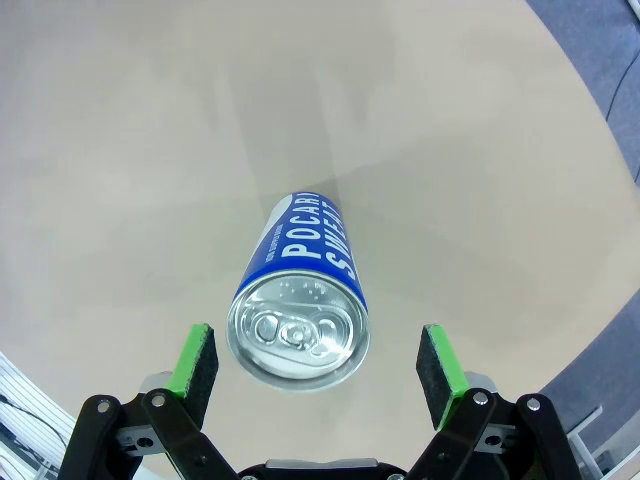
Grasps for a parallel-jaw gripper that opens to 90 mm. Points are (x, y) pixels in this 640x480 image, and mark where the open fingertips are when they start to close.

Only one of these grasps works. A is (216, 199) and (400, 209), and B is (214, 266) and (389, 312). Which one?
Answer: B

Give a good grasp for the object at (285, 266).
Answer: [[215, 290], [386, 303]]

